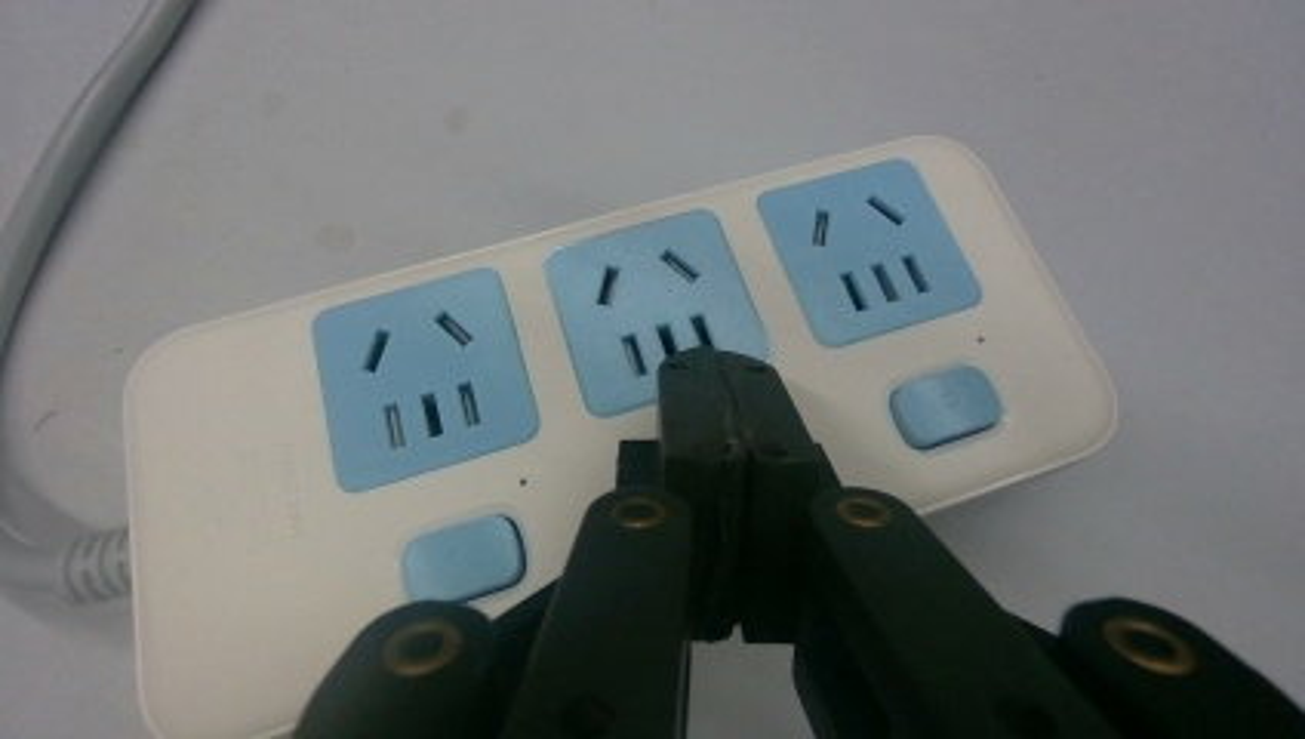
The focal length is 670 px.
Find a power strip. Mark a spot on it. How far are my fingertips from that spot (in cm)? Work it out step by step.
Where the fingertips would meet: pixel (704, 408), depth ≈ 11.2 cm
Power strip: pixel (377, 426), depth ≈ 11.2 cm
Ahead = object depth - fingertip depth = 11.2 - 11.2 = 0.0 cm
Right of the fingertips ≈ -5.5 cm
Down from the fingertips ≈ 0.3 cm
Distance = √(ahead² + right² + down²) = √(0.0² + (-5.5)² + 0.3²) = 5.5 cm
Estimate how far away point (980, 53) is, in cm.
18.5
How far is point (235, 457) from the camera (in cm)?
11.0
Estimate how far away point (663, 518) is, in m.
0.07
